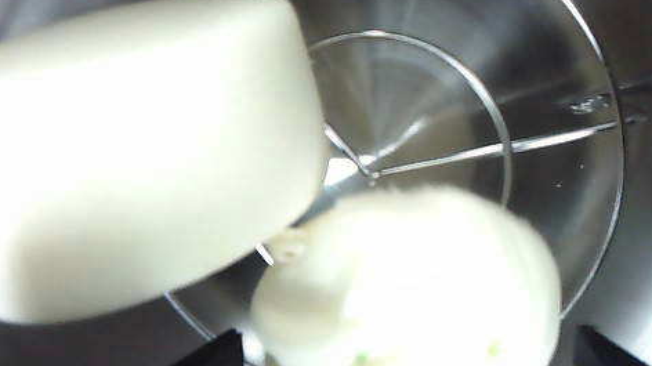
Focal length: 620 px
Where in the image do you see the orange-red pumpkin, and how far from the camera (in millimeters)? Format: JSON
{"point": null, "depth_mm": null}
